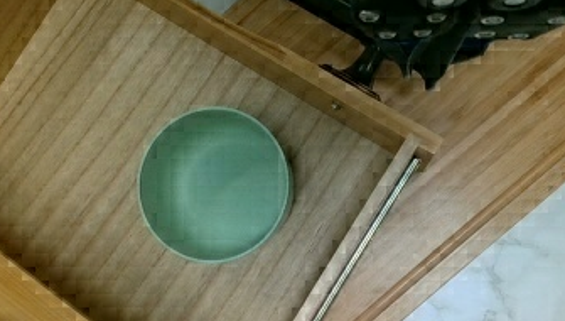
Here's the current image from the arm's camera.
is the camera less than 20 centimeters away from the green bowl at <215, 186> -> Nope
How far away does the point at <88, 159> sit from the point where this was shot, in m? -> 0.456 meters
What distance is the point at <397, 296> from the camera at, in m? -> 0.410 meters
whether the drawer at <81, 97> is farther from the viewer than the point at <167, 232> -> Yep
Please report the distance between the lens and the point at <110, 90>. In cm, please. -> 46.0 centimeters
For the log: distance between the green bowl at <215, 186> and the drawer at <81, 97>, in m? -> 0.145 meters
